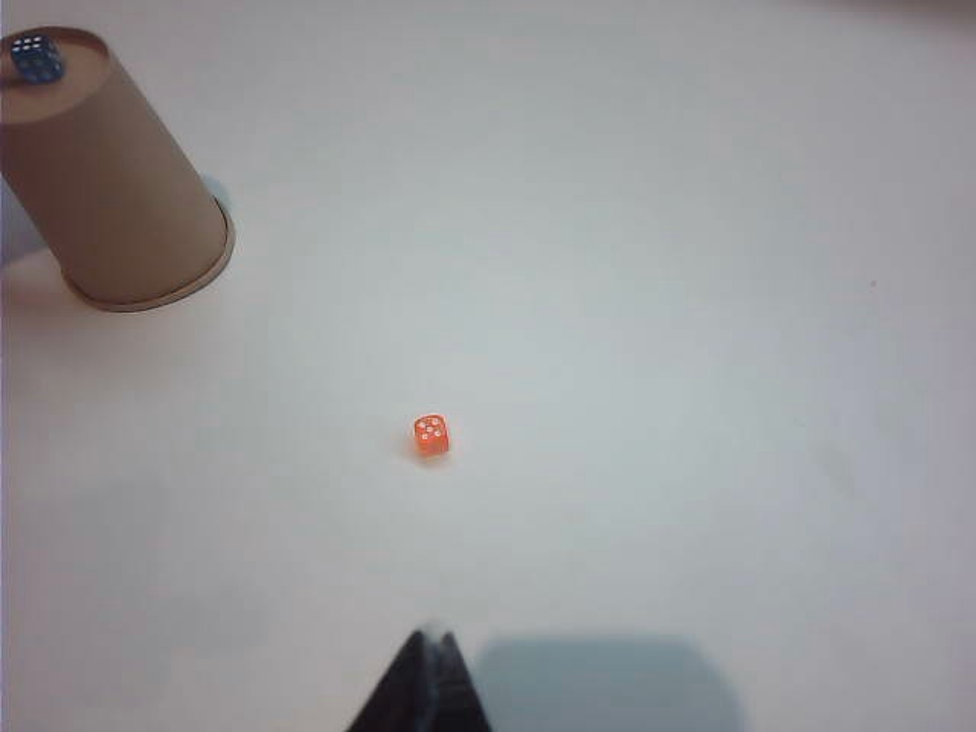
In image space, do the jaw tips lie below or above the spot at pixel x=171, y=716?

above

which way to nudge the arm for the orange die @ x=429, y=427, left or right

left

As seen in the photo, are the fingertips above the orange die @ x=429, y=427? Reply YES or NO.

NO

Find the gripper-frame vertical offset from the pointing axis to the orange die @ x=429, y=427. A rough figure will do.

down: 8 cm

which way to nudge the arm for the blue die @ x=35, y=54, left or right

left

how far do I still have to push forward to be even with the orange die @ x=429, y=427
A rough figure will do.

15 cm

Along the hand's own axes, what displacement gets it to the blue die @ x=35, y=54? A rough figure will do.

left: 15 cm, then up: 5 cm, then forward: 19 cm

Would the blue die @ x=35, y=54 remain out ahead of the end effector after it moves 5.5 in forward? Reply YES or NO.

YES

